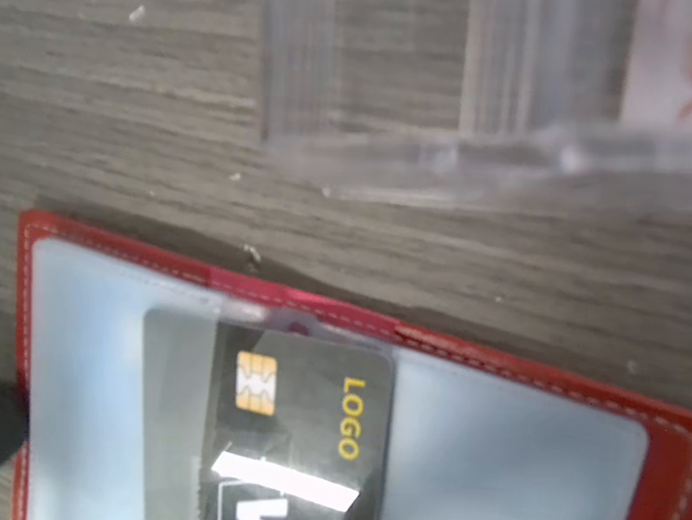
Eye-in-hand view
Question: how much further back is the surface at (45, 276) compared to the surface at (673, 456)
Answer in a sentence.
Answer: Depth-wise, the surface at (45, 276) exceeds the surface at (673, 456) by 2.1 in.

Question: Less than 8.1 in from the camera: is that where the card at (297, 508) is? Reply YES or NO.
Answer: YES.

Question: I'd like the distance from the camera to the surface at (69, 362). Answer in a sentence.
Answer: From the lens, the surface at (69, 362) is about 5.3 in away.

Question: please estimate depth for the surface at (451, 492)
Answer in a sentence.
Answer: Measured from the camera, the surface at (451, 492) is 3.7 in away.

Question: Say which is more distant from the camera: the surface at (165, 366) or the surface at (460, 428). Answer in a sentence.
Answer: Comparing the surface at (460, 428) and the surface at (165, 366), the more distant object is the surface at (165, 366).

Question: How far off is the surface at (447, 130) from whoever took this picture? Answer in a sentence.
Answer: The camera depth at the surface at (447, 130) is 3.9 in.

Question: In the actual world, the surface at (69, 362) is how far from the card at (297, 508)? Answer in a sentence.
Answer: The Euclidean distance from the surface at (69, 362) to the card at (297, 508) measures 2.7 in.

